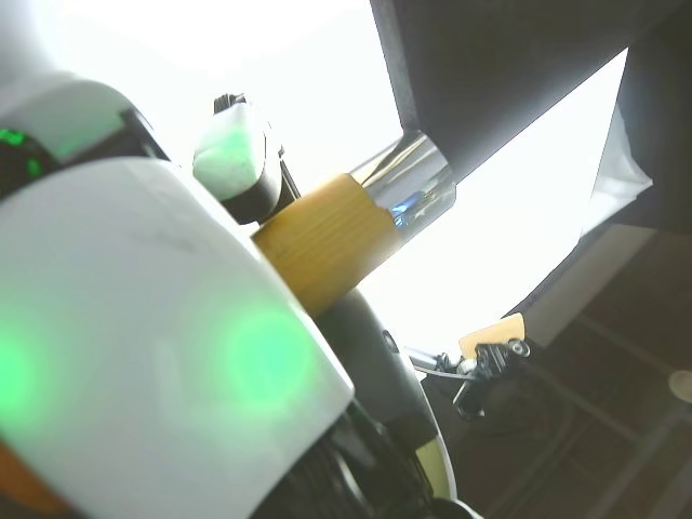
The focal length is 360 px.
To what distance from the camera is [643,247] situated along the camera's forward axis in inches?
78.02

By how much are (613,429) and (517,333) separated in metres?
2.00

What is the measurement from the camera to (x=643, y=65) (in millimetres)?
457

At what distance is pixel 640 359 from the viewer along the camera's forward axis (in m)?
1.85

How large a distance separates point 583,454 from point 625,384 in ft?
1.43

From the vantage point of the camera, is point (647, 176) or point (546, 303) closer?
point (647, 176)

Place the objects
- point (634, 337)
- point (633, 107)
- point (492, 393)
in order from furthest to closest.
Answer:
point (634, 337) → point (633, 107) → point (492, 393)

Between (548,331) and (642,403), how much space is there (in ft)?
1.86

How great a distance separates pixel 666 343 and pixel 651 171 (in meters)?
1.71

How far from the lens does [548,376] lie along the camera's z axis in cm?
200.7

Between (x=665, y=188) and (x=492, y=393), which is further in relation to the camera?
(x=665, y=188)

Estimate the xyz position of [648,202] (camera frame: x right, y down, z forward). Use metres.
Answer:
(0.569, -0.175, 0.687)

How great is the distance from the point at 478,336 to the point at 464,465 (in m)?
2.05

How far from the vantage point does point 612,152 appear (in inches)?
22.02

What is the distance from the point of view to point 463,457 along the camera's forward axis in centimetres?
209.6

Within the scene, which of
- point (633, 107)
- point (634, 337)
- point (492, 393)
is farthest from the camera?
point (634, 337)

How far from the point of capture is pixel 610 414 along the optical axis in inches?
72.41

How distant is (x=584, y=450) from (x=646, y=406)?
1.261ft

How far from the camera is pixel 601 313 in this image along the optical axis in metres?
1.97

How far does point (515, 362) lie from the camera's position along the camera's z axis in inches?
12.50

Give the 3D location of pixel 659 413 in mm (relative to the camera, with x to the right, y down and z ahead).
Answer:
(1509, 617, 1753)

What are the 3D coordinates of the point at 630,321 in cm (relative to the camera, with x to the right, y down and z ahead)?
(147.7, 16.5, 190.5)
